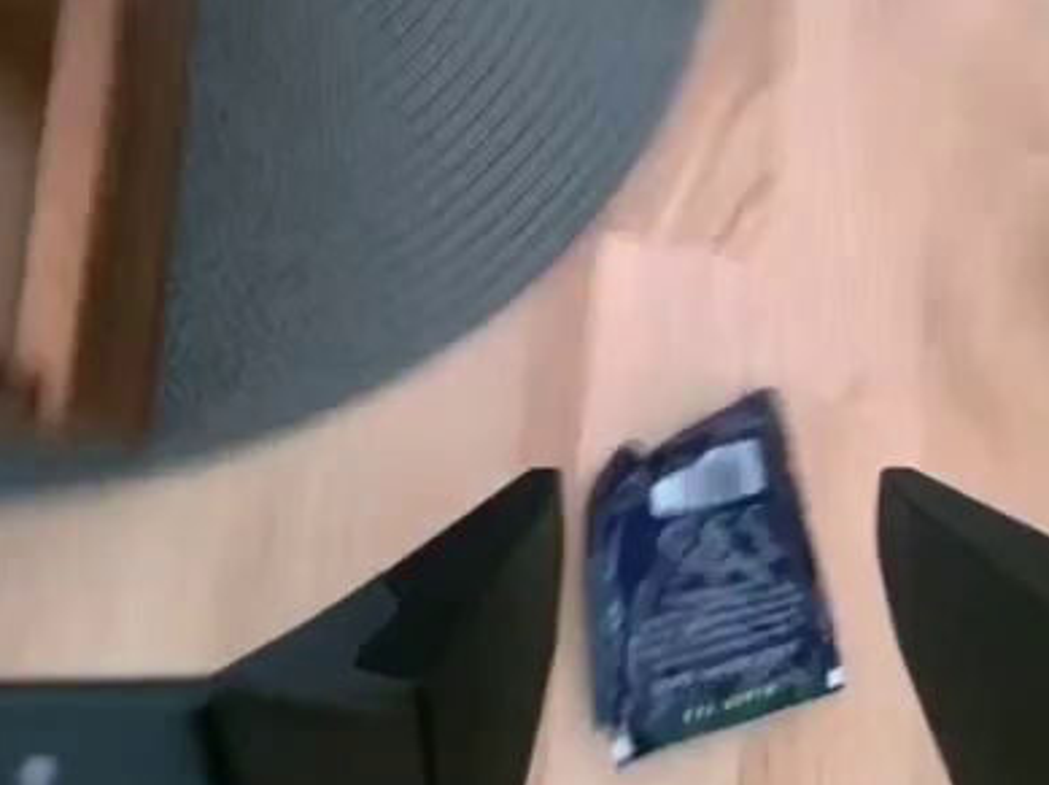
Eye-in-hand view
**Would the dark blue tea sachet at (713, 640) have a bigger row number than the barcode in an image array where row 0 is the top?**
Yes.

**Sorting the image centre and the barcode by x descending, which comes first, the object or the centre?**
The object.

